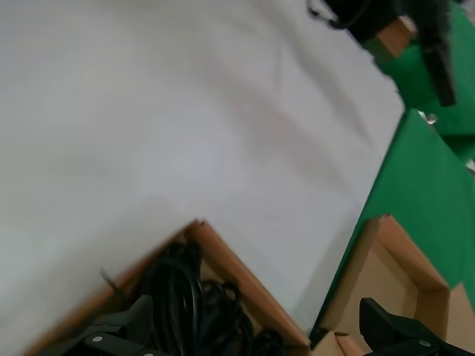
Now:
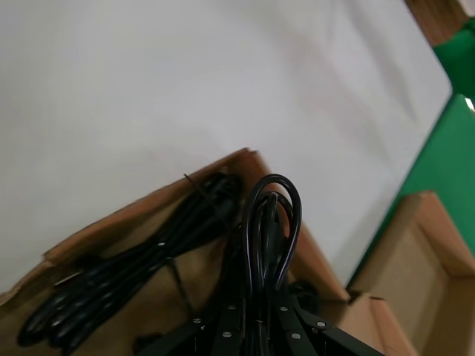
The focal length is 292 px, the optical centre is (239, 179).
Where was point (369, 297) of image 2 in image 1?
[335, 334]
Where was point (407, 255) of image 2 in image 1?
[376, 278]
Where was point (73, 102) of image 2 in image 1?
[29, 201]
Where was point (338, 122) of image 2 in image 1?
[293, 163]
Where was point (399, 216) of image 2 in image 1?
[361, 243]
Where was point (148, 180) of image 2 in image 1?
[109, 260]
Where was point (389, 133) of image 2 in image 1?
[345, 161]
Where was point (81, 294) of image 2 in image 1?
out of view
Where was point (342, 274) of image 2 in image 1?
[310, 311]
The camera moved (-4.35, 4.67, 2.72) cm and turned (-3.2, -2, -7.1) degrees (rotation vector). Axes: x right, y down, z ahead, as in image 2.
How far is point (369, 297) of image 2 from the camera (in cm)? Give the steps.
Match in image 1: (335, 334)
Lens distortion: small
Without the rotation = (335, 334) rotated by (3.2, 2, 7.1) degrees = (325, 326)
Parallax in x = 325 - 369 = -44 px
Pixels from centre = 325 - 239 = 86 px
Depth = (focal length · move right - pixels from centre · move ahead) / parallax = (292 · (-4.35) - 86 · 2.72) / (-44) = (-1270.2 - 233.92) / (-44) = -1504.12 / (-44) = 34.2 cm
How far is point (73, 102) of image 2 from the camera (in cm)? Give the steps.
Match in image 1: (29, 201)
Lens distortion: small
Without the rotation = (29, 201) rotated by (3.2, 2, 7.1) degrees = (44, 160)
Parallax in y = 160 - 102 = 58 px
Pixels from centre = 160 - 179 = -19 px
Depth = (focal length · move down - pixels from centre · move ahead) / parallax = (292 · 4.67 - (-19) · 2.72) / 58 = (1363.64 - (-51.68)) / 58 = 1415.32 / 58 = 24.4 cm
